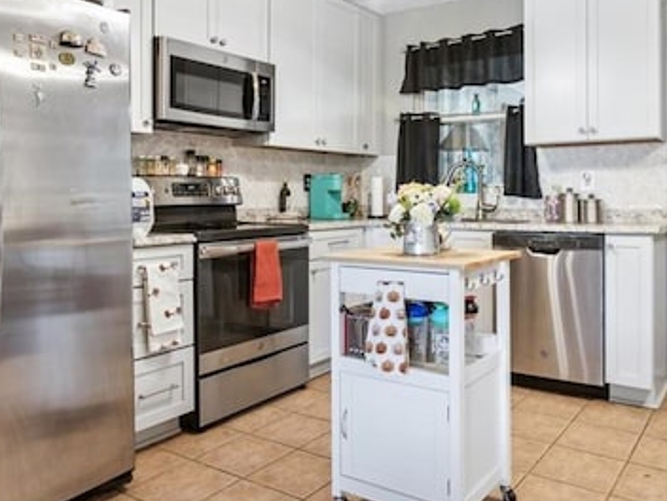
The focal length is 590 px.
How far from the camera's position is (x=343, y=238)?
3.97 m

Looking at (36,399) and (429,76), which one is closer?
(36,399)

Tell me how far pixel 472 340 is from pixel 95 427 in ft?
4.80

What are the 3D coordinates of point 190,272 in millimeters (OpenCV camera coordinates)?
(-677, 94, 2981)

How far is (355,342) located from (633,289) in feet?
5.90

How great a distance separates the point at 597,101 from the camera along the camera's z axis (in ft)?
11.2

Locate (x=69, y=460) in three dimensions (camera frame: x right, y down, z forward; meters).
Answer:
(-0.94, 0.75, 2.36)

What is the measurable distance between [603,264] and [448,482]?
5.82 ft

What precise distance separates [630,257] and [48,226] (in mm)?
2768

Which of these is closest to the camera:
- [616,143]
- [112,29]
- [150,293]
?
[112,29]

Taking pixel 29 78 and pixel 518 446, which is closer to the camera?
pixel 29 78

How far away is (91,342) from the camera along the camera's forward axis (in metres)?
2.38

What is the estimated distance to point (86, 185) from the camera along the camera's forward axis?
7.56ft

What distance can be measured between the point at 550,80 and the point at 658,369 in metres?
1.85

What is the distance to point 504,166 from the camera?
4.09 m

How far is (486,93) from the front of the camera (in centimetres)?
423

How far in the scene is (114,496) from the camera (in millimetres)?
2542

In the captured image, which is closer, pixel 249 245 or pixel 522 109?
pixel 249 245

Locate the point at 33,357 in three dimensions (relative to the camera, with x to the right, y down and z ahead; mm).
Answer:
(-1025, 359, 2227)

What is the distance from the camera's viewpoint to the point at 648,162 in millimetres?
3543

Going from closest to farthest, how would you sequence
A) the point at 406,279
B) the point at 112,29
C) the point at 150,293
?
the point at 406,279 → the point at 112,29 → the point at 150,293

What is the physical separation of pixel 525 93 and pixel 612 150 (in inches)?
27.4

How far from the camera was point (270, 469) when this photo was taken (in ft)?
8.81
